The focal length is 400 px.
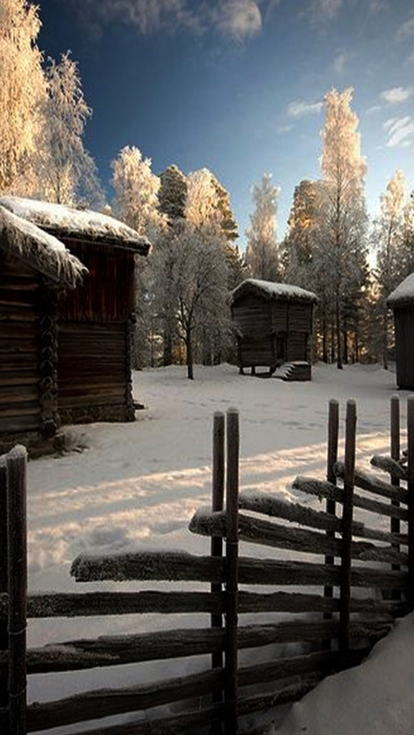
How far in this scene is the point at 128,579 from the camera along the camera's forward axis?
2260mm

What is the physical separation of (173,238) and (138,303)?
5.24m

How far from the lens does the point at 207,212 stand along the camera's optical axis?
106 feet

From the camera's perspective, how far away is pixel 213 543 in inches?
104

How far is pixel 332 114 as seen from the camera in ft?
98.7

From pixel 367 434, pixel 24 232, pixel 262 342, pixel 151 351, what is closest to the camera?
pixel 24 232

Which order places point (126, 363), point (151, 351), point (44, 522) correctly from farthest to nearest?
point (151, 351)
point (126, 363)
point (44, 522)

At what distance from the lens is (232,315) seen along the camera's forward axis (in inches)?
1158

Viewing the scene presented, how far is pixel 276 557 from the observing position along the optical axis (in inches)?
179

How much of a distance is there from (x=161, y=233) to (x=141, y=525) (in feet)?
87.0

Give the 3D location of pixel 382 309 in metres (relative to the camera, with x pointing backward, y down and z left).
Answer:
(-35.97, -5.28, -15.44)

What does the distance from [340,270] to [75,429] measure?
87.1 feet

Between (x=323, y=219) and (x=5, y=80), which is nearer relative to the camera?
(x=5, y=80)

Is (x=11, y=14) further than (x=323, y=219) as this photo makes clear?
No

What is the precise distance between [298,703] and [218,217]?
34.0 metres

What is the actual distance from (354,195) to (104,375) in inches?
1075

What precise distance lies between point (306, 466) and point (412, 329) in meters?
15.7

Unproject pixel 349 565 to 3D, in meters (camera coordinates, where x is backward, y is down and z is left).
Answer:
(-3.20, 1.49, -1.07)

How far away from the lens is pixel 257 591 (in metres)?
4.02

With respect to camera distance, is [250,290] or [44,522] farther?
[250,290]

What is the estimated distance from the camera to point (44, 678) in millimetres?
2908

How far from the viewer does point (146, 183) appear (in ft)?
93.3

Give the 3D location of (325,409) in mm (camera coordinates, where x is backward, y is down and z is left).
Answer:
(-15375, 1495, -4412)
